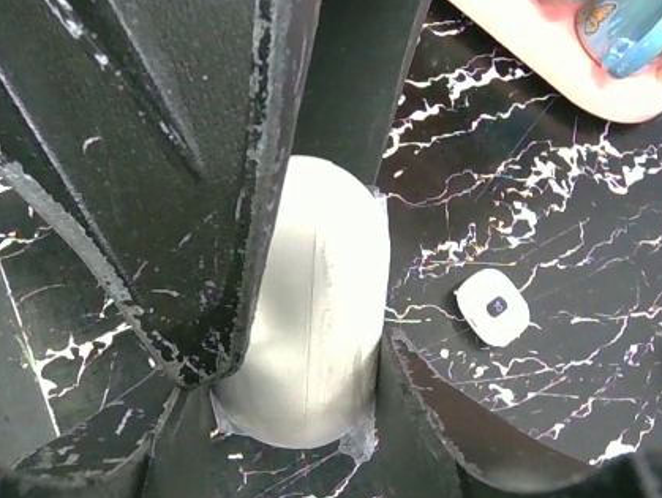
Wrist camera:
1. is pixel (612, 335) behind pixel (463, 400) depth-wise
Yes
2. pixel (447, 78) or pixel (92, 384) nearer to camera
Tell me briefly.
Pixel (92, 384) is in front.
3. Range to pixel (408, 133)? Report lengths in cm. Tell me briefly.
About 50.6 centimeters from the camera.
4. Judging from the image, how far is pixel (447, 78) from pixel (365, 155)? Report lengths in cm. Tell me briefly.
Just about 41.7 centimeters.
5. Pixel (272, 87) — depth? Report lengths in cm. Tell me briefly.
7.3 centimeters or so.
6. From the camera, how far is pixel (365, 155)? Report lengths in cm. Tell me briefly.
About 15.4 centimeters.
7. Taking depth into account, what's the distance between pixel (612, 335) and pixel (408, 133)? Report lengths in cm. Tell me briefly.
Straight line: 23.1 centimeters.
